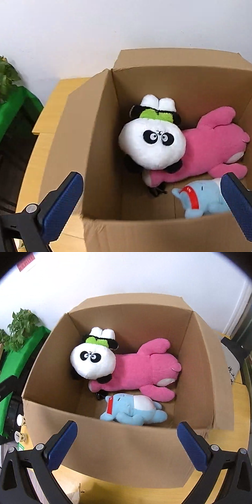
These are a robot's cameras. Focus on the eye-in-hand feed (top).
### Which has more distance from the camera: point (122, 65) or the wooden table at (28, 181)?
A. the wooden table at (28, 181) B. point (122, 65)
A.

### Please compare the pink plush at (211, 146) and the panda plush at (152, 141) and say which is nearer to the camera.
A. the panda plush B. the pink plush
A.

### Is the red collar at (192, 197) nearer to the camera than point (246, 186), or the other way round?
A. the red collar at (192, 197) B. point (246, 186)
A.

### How far off is the open cardboard box at (101, 127) from whoever took this picture?
A. 17 centimeters B. 32 centimeters C. 60 centimeters
B.

### what depth is point (108, 96) at
A. 19 centimeters B. 37 centimeters C. 72 centimeters
B.

### how far away is point (117, 243) from the camera in this shot
A. 37 centimeters B. 19 centimeters
B.

### What's the z-distance of point (149, 58) from the camera?
A. 42 centimeters B. 69 centimeters C. 15 centimeters D. 25 centimeters
A.

